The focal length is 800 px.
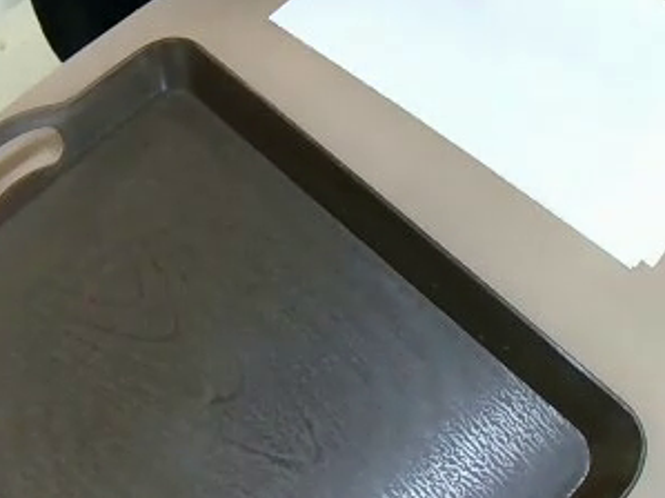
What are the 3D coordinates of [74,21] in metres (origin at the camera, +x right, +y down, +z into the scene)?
(-0.251, -0.220, 0.730)

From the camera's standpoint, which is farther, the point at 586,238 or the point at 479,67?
the point at 479,67

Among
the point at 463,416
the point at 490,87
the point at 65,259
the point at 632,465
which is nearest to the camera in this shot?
the point at 632,465

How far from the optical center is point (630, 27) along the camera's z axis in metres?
0.551

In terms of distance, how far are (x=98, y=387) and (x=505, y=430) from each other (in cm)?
22.3

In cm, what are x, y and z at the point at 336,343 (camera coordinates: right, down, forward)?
(0.2, 5.1, 43.6)

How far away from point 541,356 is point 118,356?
0.760ft

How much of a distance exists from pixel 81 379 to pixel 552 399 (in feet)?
0.853

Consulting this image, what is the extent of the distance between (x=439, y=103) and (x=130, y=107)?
0.200 meters

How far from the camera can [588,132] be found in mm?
506

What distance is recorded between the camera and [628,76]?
53.0cm

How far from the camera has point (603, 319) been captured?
44.7 cm

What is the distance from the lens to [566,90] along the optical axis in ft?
1.709

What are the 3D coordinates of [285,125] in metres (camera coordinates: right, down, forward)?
(-0.029, -0.074, 0.474)

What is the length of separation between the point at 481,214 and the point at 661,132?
14.8 centimetres

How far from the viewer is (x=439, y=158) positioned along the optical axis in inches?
19.49

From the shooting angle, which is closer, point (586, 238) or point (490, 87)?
point (586, 238)

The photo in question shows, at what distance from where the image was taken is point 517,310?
1.374 ft

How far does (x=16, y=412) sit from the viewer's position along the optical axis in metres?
0.418

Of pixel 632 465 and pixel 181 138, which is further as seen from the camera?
pixel 181 138

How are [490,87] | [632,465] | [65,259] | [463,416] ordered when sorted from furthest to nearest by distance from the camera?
[490,87], [65,259], [463,416], [632,465]

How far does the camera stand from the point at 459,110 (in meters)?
0.512

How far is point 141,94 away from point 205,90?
4.3 centimetres
